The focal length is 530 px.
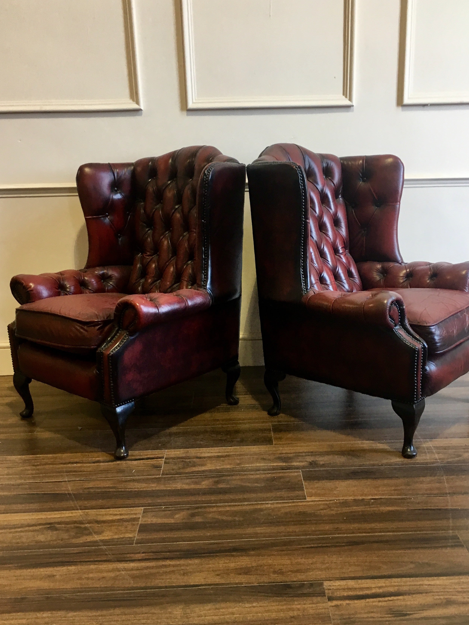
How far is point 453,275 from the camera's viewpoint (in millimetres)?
2371

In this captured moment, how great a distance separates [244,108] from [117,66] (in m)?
0.70

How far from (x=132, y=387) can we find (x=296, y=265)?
0.83 m

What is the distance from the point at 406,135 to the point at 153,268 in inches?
62.1

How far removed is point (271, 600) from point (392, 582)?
0.33 meters

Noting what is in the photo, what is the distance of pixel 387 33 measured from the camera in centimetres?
282

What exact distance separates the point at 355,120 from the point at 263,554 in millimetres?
2328

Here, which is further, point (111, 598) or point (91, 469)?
point (91, 469)

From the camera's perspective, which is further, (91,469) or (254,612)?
(91,469)

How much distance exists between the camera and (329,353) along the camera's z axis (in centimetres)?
213

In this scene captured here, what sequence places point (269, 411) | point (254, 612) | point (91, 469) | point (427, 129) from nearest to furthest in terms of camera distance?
point (254, 612), point (91, 469), point (269, 411), point (427, 129)

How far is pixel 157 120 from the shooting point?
292 cm

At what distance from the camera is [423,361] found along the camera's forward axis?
192 cm

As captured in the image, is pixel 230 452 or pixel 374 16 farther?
pixel 374 16

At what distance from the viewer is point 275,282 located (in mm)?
2293

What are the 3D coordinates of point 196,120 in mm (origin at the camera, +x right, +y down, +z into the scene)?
(-202, -1042, 2924)

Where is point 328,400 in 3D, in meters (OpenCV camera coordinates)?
(0.47, 0.44, 2.57)

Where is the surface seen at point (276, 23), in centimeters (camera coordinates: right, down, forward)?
(22, -149, 280)

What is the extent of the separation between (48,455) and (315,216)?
5.04 ft

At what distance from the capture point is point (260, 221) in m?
2.32

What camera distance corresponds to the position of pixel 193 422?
240 cm

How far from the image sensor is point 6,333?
314cm

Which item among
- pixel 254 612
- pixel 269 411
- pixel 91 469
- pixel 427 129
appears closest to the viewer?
pixel 254 612
